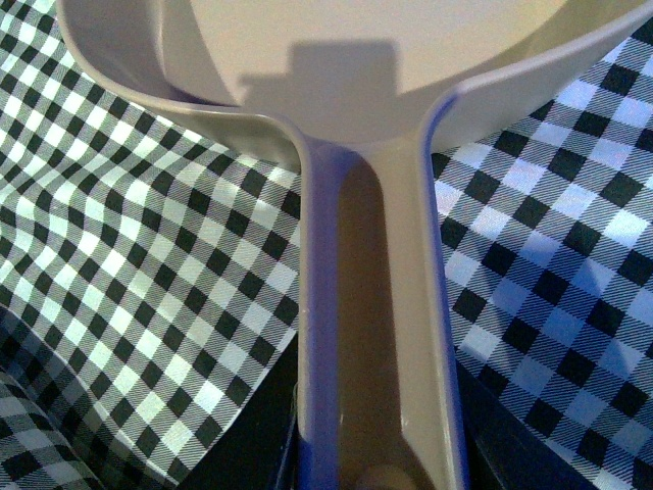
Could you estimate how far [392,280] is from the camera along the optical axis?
90 millimetres

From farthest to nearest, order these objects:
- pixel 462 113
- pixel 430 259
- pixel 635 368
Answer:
pixel 635 368 > pixel 462 113 > pixel 430 259

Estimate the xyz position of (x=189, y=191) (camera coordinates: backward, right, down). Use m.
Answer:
(-0.184, -0.062, -0.026)

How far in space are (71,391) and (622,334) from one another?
0.239 metres

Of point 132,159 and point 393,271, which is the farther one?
point 132,159

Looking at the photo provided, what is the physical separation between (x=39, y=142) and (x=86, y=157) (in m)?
0.039

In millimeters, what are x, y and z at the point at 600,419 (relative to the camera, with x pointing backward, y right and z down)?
(-139, 95, 59)

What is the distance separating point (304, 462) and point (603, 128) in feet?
0.508

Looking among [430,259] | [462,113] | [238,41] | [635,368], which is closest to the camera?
[430,259]

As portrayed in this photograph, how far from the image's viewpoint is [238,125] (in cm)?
10.0

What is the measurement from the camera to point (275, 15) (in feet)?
0.606

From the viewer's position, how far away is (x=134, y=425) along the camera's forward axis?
18.3 centimetres

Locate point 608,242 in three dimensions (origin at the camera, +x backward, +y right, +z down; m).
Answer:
(-0.143, 0.101, -0.003)

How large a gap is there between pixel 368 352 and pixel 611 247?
111 millimetres

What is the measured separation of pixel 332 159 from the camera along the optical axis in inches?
3.85

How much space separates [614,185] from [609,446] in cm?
9.1

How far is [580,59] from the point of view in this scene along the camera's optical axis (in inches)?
3.55

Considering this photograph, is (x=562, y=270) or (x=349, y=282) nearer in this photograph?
(x=349, y=282)

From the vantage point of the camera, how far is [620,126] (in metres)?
0.146

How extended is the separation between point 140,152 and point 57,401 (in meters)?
0.130

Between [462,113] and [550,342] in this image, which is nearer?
[462,113]

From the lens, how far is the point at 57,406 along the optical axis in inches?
7.79

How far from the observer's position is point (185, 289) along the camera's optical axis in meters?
0.188
